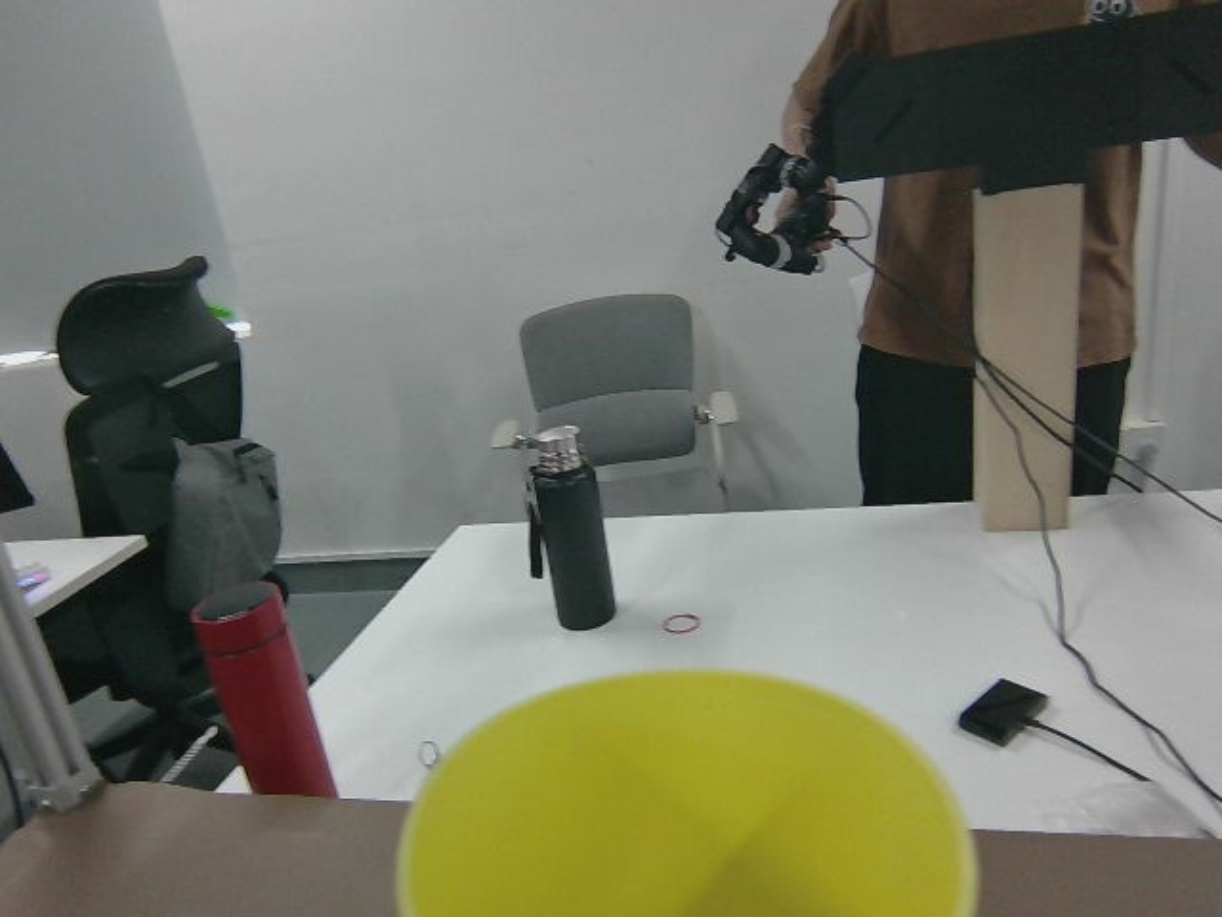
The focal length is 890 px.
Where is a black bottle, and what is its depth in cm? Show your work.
Location: (566, 507)
Edge pixels: (551, 429), (578, 628)
Apparent span = sqrt((578 - 551)**2 + (628 - 429)**2) = 201 px
Actual span ~ 22.8 cm
Depth = focal length * actual span / apparent span = 890 * 22.8 / 201 = 101.0 cm
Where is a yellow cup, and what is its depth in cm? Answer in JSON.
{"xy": [663, 793], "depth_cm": 19.3}
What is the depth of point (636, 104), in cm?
219.7
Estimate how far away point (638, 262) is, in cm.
234.2
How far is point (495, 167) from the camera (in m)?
2.335
